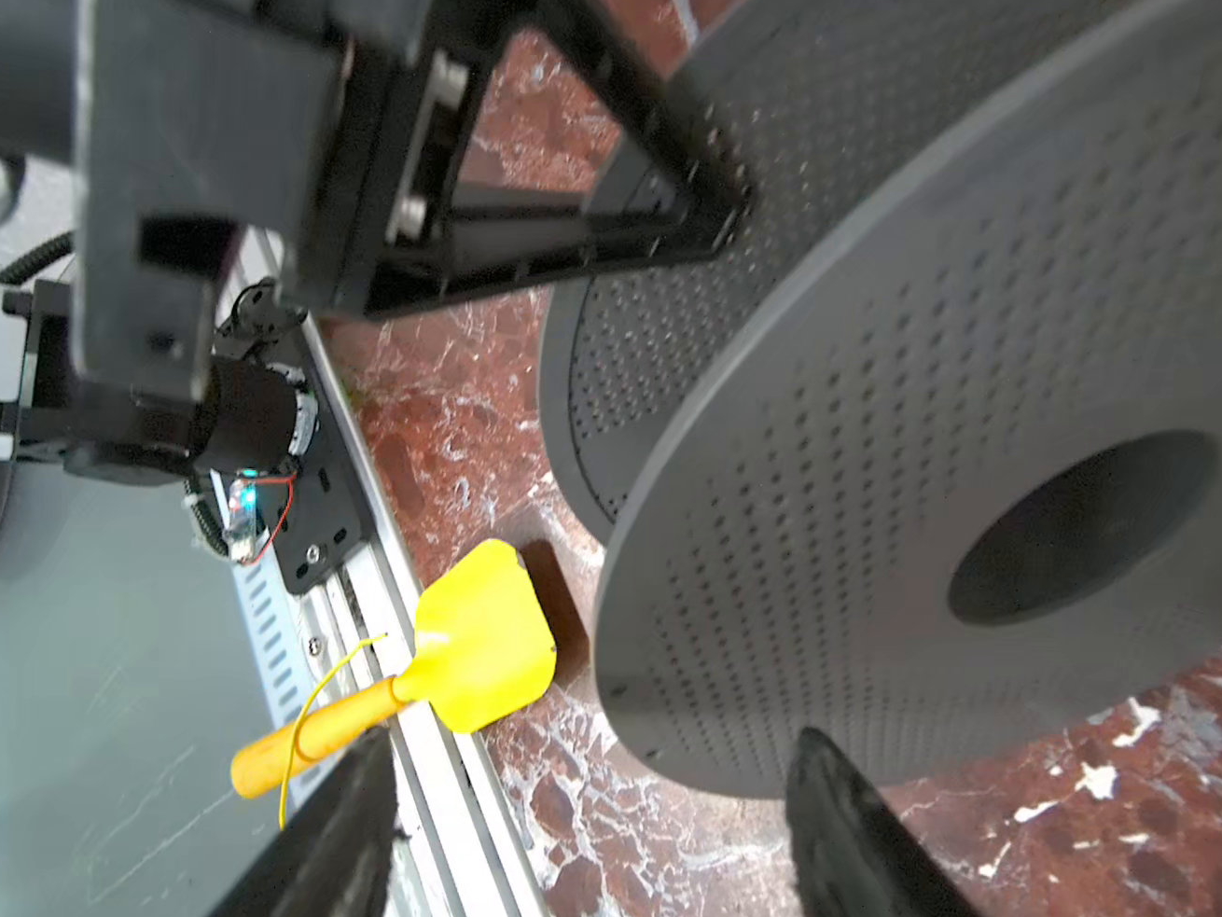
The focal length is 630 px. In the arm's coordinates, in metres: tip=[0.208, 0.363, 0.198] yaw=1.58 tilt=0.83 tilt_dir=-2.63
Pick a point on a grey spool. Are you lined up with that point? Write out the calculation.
Grey spool: pixel (1138, 338)
Spot straight below the gripper: (626, 726)
Gap right in the image ≈ 0.077 m
Gap up in the image ≈ 0.052 m
Image right, in the arm's axes = (cos(yaw), sin(yaw)) = (cos(1.58), sin(1.58)) = (-0.009, 1.000)
Image up, in the arm's axes = (-sin(yaw), cos(yaw)) = (-1.000, -0.009)
Move = gap right * image right + gap up * image up = 0.077 * (-0.009, 1.000) + 0.052 * (-1.000, -0.009) = (-0.053, 0.077) m
Goal = tip + move = (0.208, 0.363) + (-0.053, 0.077) = (0.155, 0.440) m
Length of the move = sqrt((-0.053)^2 + 0.077^2) = 0.093 m
Lined up (within 0.02 m)? 0.093 >= 0.02, so no
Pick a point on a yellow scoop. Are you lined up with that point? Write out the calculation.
Yellow scoop: pixel (485, 664)
Spot straight below the gripper: (626, 726)
Gap right in the image ≈ -0.143 m
Gap up in the image ≈ -0.020 m (measured in the arm's xy plane; from this camera angle, the point appears above the landing spot)
Image right, in the arm's axes = (cos(yaw), sin(yaw)) = (cos(1.58), sin(1.58)) = (-0.009, 1.000)
Image up, in the arm's axes = (-sin(yaw), cos(yaw)) = (-1.000, -0.009)
Move = gap right * image right + gap up * image up = -0.143 * (-0.009, 1.000) + (-0.020) * (-1.000, -0.009) = (0.021, -0.143) m
Goal = tip + move = (0.208, 0.363) + (0.021, -0.143) = (0.229, 0.220) m
Length of the move = sqrt(0.021^2 + (-0.143)^2) = 0.145 m
Lined up (within 0.02 m)? 0.145 >= 0.02, so no
